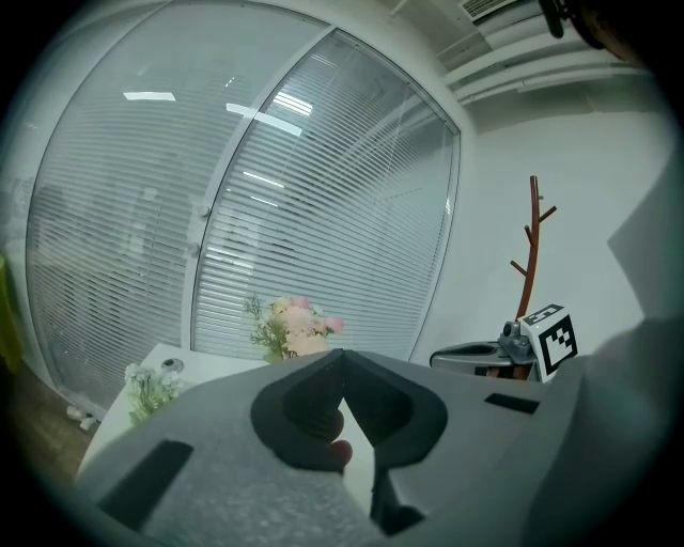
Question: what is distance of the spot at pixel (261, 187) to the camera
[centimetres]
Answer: 41.8 centimetres.

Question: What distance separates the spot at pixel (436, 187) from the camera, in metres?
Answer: 0.785 metres.

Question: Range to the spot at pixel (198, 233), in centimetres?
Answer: 34.6 centimetres.

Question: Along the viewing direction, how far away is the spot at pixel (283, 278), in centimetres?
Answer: 49.8 centimetres.

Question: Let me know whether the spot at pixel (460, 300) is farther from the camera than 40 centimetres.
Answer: Yes.

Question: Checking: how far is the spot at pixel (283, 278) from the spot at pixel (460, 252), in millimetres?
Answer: 941 millimetres.

